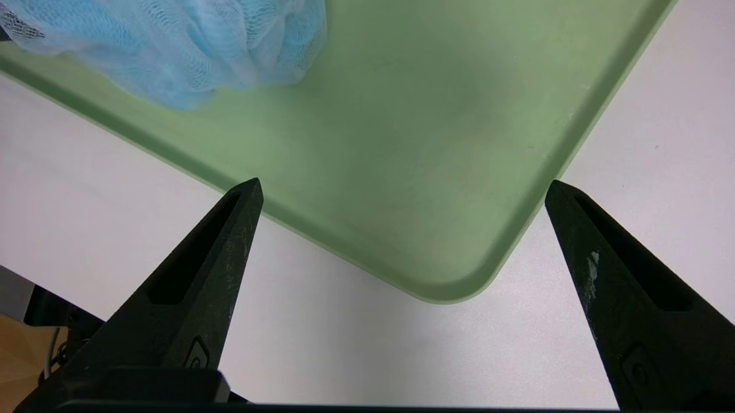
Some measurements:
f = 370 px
**Please tell me the depth of the spot at (641,24) as seen from the camera. Reply in plain English.**
Approximately 19.1cm.

**How much distance separates the camera from the spot at (449,226)? Reply in plain English.**
I'd estimate 22.7cm.

**Find the distance between the spot at (711,175) and the spot at (641,217). Reply in plain English.**
Estimated: 4.1cm.

**How far is the spot at (480,23) from me, looking through this camera? Reply in plain English.**
Estimated at 20.2cm.

